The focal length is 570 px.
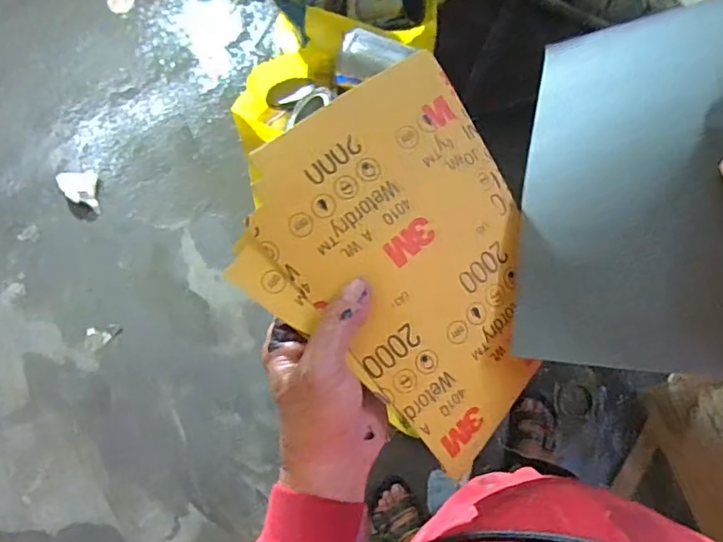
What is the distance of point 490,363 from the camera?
1.285 ft

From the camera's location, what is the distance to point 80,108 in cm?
159.1

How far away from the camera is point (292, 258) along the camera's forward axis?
1.237 ft

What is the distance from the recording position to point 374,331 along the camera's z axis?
1.234 feet

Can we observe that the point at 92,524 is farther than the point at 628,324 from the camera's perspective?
Yes

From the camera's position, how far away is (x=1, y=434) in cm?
135.6

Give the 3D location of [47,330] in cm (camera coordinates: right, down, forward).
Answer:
(-75.5, 14.3, 142.1)

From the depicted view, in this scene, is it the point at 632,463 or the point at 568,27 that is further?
the point at 568,27

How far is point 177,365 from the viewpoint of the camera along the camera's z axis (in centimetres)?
138.2

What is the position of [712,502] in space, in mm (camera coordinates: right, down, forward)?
(760, 499, 1202)

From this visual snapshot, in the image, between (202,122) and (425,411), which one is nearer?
(425,411)

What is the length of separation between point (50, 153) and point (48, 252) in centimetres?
27.9

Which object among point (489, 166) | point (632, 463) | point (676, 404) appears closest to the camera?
point (489, 166)

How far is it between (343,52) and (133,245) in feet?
2.900

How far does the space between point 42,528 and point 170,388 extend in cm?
38.1

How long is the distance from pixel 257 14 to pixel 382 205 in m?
1.522

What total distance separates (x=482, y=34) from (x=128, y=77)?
3.210 feet

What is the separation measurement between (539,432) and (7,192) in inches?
57.31

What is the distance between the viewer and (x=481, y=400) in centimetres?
39.0

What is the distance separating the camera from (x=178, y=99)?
1.612 metres

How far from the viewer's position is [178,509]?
131.6 centimetres

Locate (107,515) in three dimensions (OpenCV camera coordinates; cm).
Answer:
(-55.8, 53.9, 130.0)

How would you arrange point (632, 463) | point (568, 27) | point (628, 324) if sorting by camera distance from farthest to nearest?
point (568, 27) → point (632, 463) → point (628, 324)
